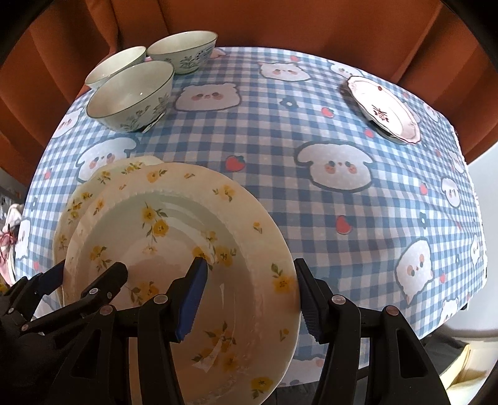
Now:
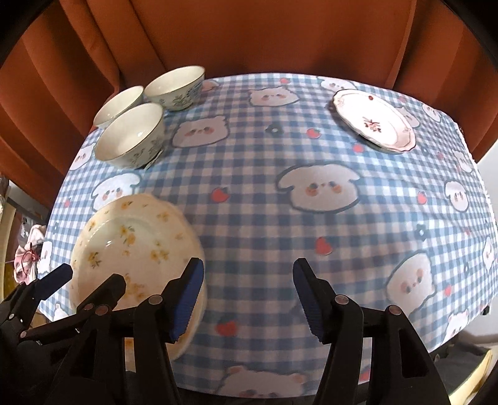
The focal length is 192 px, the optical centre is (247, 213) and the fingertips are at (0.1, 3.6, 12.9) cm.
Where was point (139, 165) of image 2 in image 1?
[138, 126]
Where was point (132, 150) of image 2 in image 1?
[136, 106]
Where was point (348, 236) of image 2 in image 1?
[364, 217]
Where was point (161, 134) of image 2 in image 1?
[168, 92]
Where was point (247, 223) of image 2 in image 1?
[266, 196]
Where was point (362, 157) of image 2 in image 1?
[373, 143]
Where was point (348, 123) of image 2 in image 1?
[361, 107]
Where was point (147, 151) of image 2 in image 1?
[152, 109]
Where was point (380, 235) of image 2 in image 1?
[391, 219]
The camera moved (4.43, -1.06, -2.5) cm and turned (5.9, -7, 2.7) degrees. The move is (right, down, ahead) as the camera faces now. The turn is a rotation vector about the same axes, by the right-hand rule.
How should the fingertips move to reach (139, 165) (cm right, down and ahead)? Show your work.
In image 1: (138, 126)
Lens distortion: noticeable, but triangulation still works here
Corrected for the turn = (138, 126) rotated by (-5.9, 7, -2.7) degrees = (167, 157)
Shift in x = 167 - 139 = 28 px
Pixels from centre = 167 - 247 = -80 px
Depth = (focal length · move right - pixels from centre · move ahead) / shift = (192 · 4.43 - (-80) · (-2.5)) / 28 = (850.56 - 200) / 28 = 650.56 / 28 = 23.2 cm
Right of the camera ≈ -15.2 cm
Down from the camera ≈ -6.8 cm
From the fingertips = (right, down, depth) - fingertips = (-15.2, -6.8, 23.2) - (0.1, 3.6, 12.9) = (-15.3, -10.4, 10.3) cm
Between the fingers? no
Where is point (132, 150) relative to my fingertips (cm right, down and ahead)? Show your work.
In image 1: (136, 106)
Lens distortion: noticeable, but triangulation still works here
Corrected for the turn = (136, 106) rotated by (-5.9, 7, -2.7) degrees = (166, 140)
Shift in x = 166 - 132 = 34 px
Pixels from centre = 166 - 247 = -81 px
Depth = (focal length · move right - pixels from centre · move ahead) / shift = (192 · 4.43 - (-81) · (-2.5)) / 34 = (850.56 - 202.5) / 34 = 648.06 / 34 = 19.1 cm
Right of the camera ≈ -13.8 cm
Down from the camera ≈ -7.6 cm
From the fingertips = (right, down, depth) - fingertips = (-13.8, -7.6, 19.1) - (0.1, 3.6, 12.9) = (-13.9, -11.2, 6.2) cm
Between the fingers? no
